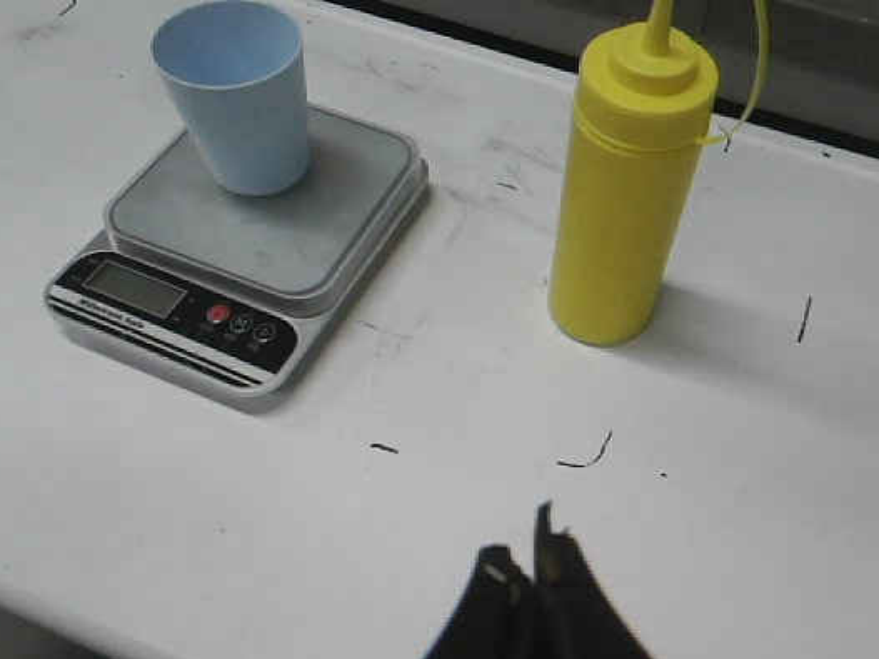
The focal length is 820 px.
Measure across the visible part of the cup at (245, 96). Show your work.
Physical size ≈ 6.5 cm
Opposite edges: (174, 102), (306, 92)
Apparent size = √((306 − 174)² + (102 − 92)²) = 132 px
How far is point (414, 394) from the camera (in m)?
0.45
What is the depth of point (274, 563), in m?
0.39
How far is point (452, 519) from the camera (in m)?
0.41
